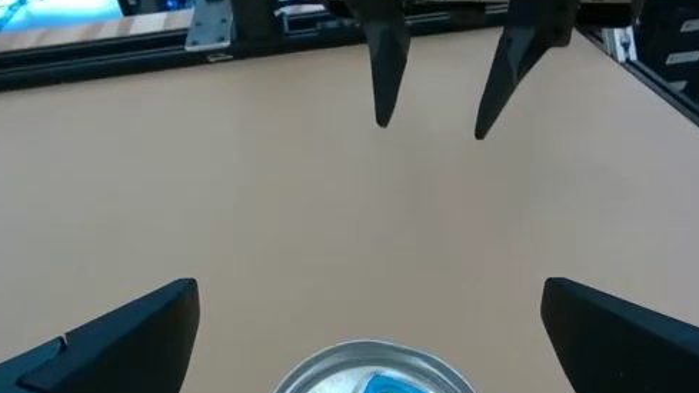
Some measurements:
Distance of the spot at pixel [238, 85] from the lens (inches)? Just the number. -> 19.8
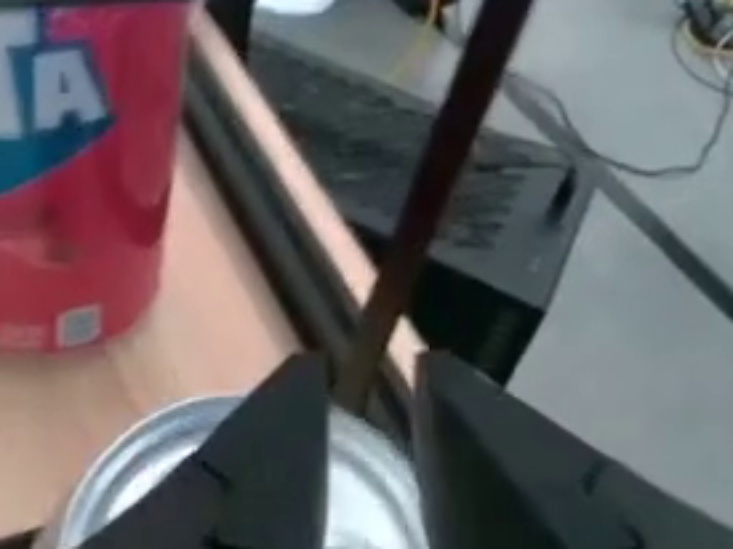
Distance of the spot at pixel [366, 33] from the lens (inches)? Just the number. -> 84.6
